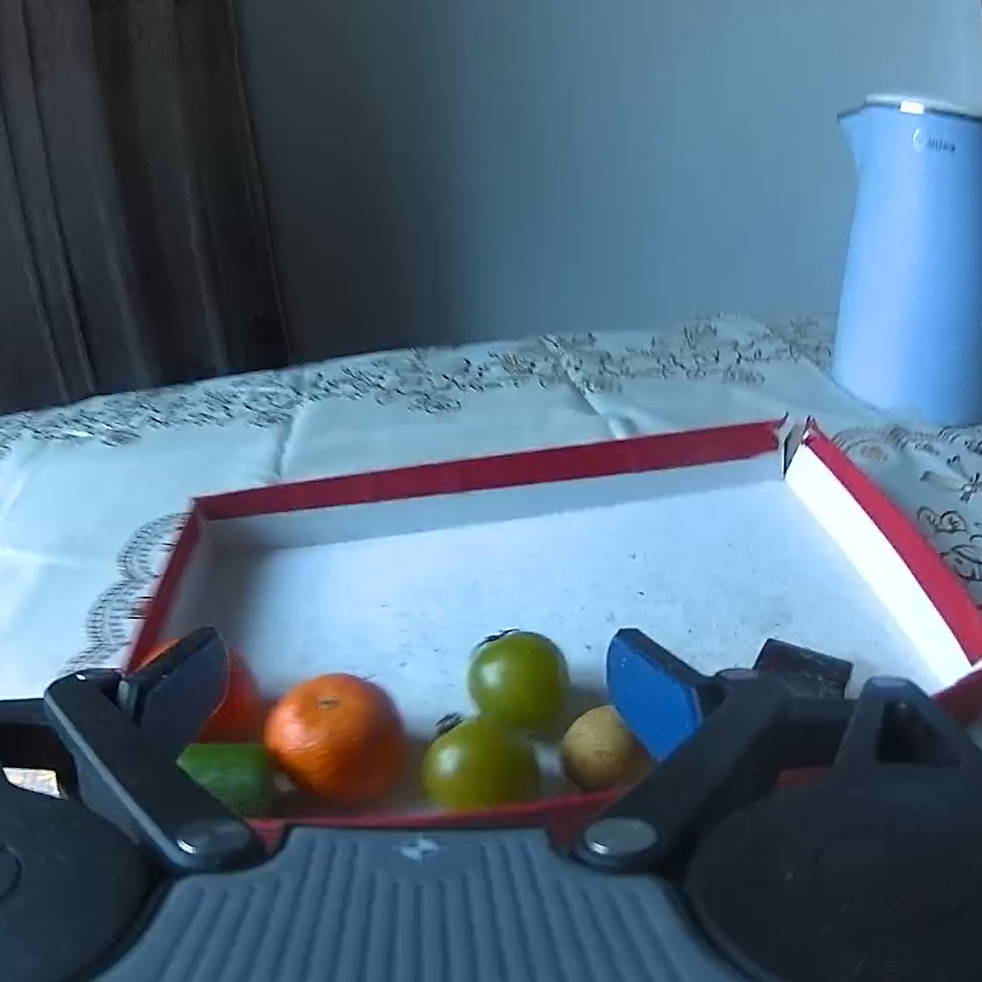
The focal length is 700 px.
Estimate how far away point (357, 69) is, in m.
1.047
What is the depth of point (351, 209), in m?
1.173
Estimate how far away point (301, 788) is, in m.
0.196
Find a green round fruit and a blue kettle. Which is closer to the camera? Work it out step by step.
Green round fruit: pixel (517, 670), depth ≈ 21.9 cm
Blue kettle: pixel (931, 326), depth ≈ 37.9 cm
Depths: 21.9 < 37.9
Closer: green round fruit
